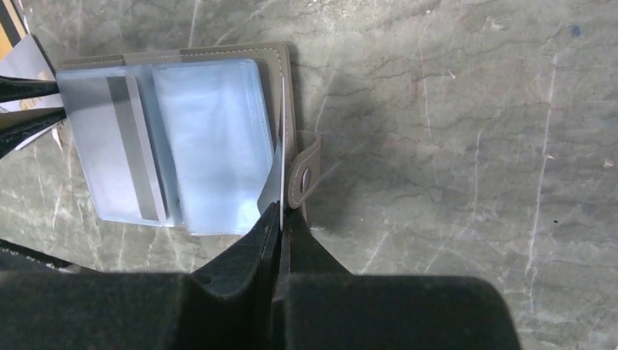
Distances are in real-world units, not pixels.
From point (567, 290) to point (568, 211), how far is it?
1.42 inches

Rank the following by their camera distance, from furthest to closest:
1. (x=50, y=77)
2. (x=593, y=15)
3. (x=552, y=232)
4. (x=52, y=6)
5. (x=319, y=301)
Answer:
1. (x=50, y=77)
2. (x=52, y=6)
3. (x=552, y=232)
4. (x=593, y=15)
5. (x=319, y=301)

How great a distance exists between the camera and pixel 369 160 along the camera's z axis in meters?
0.17

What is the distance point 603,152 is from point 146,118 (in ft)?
0.66

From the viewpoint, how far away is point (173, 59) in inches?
7.08

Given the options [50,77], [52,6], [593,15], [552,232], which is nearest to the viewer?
[593,15]

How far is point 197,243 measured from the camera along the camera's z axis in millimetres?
233

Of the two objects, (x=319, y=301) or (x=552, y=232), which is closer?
(x=319, y=301)

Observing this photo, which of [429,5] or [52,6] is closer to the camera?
[429,5]

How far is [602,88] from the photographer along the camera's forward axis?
126 millimetres

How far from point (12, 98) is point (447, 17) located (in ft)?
0.68

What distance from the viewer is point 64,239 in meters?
0.29

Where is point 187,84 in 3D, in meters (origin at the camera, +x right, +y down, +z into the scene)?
(-0.058, -0.043, 0.172)

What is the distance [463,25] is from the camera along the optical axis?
134mm

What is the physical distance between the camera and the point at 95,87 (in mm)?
195

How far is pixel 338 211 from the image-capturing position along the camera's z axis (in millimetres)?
184

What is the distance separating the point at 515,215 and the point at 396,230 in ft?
0.16

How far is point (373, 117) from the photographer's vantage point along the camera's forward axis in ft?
0.52

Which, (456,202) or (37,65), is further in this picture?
(37,65)

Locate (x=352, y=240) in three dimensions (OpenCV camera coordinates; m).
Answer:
(0.022, 0.033, 0.187)

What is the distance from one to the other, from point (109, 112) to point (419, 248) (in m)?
0.18

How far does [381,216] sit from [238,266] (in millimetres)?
106

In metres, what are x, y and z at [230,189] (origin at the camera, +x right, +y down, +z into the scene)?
(-0.041, 0.007, 0.191)
